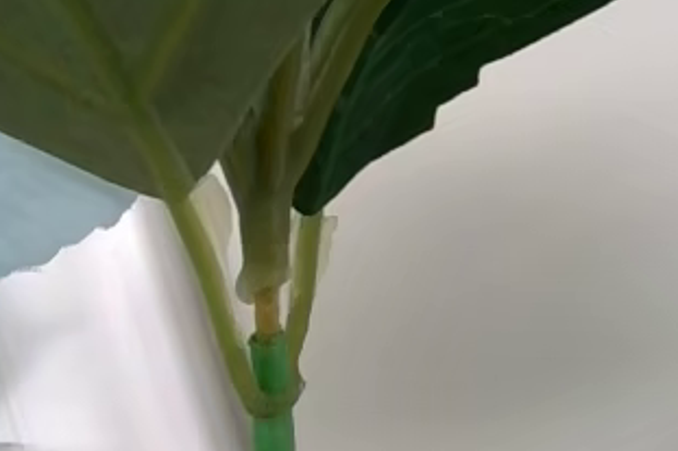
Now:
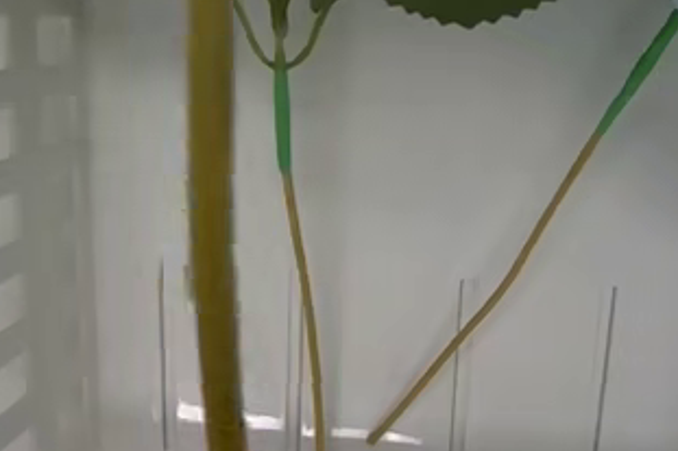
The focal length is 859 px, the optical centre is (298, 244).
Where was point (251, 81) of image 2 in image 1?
out of view
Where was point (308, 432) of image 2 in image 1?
out of view
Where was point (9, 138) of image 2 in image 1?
out of view
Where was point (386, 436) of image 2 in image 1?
out of view
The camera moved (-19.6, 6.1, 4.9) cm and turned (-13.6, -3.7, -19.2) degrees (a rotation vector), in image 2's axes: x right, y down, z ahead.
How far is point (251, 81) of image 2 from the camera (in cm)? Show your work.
Same point in image 1: out of view, so can't triangulate
Estimated depth ≈ 29.4 cm
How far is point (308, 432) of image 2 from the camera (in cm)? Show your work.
Same point in image 1: out of view, so can't triangulate
Estimated depth ≈ 32.1 cm
